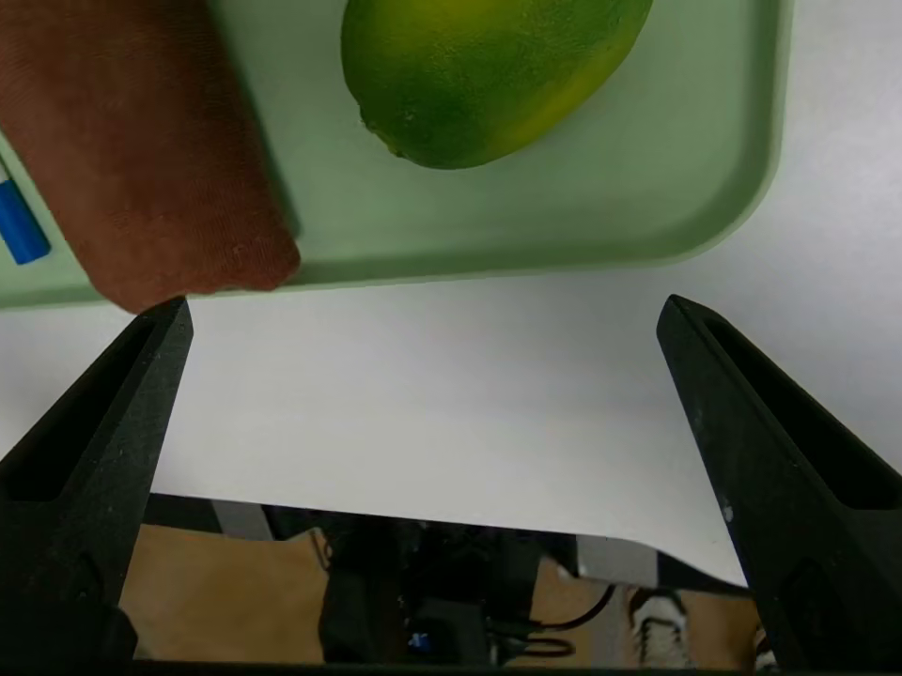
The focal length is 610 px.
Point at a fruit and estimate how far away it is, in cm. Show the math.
Position in the image: (472, 71)
Edge pixels: (348, 84), (600, 84)
Span in the image = 600 - 348 = 252 px
Real span ≈ 6.1 cm
Depth = focal length × real span / span in the image = 610 × 6.1 / 252 = 14.8 cm
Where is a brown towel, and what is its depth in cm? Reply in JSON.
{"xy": [100, 78], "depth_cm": 18.4}
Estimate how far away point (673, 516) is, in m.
0.258
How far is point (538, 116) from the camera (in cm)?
14.7
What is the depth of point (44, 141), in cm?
20.0
